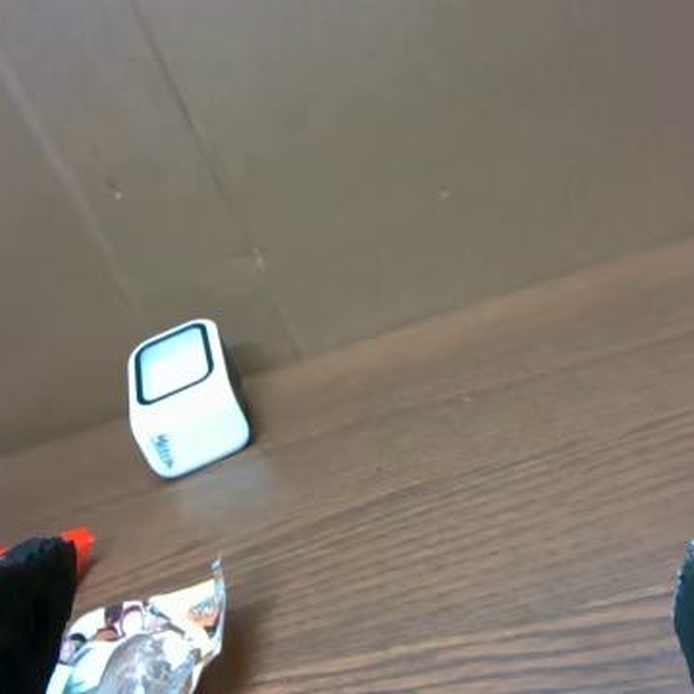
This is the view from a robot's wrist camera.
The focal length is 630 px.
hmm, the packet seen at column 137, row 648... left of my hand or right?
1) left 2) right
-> 1
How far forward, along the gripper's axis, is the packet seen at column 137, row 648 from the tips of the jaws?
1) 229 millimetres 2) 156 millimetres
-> 2
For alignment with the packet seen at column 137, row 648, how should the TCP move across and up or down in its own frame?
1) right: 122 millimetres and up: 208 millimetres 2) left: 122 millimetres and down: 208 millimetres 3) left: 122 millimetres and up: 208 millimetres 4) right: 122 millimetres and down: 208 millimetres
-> 2
